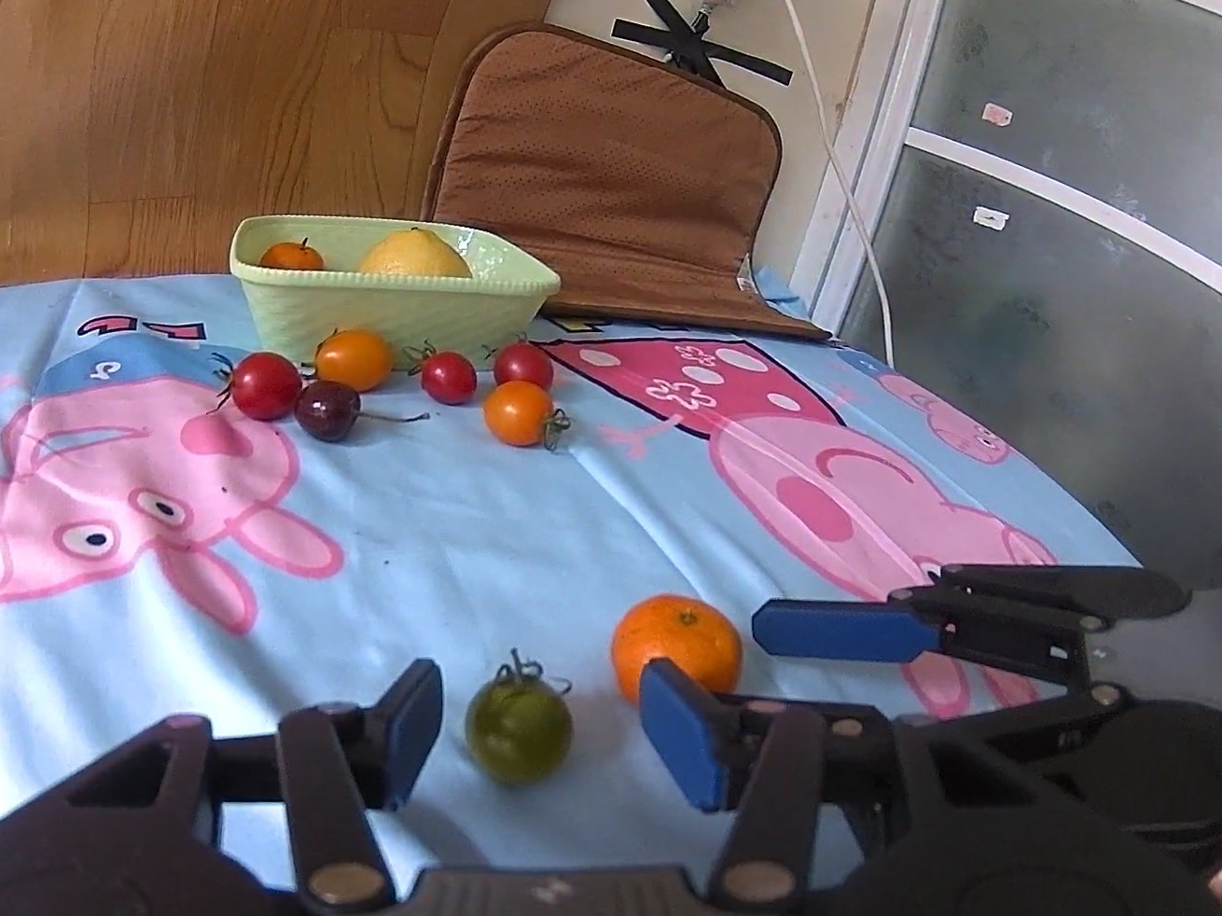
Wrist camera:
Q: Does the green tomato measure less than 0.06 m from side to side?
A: yes
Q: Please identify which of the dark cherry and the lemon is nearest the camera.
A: dark cherry
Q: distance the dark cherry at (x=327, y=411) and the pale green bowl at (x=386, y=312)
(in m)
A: 0.072
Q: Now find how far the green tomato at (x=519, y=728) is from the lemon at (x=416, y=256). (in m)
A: 0.267
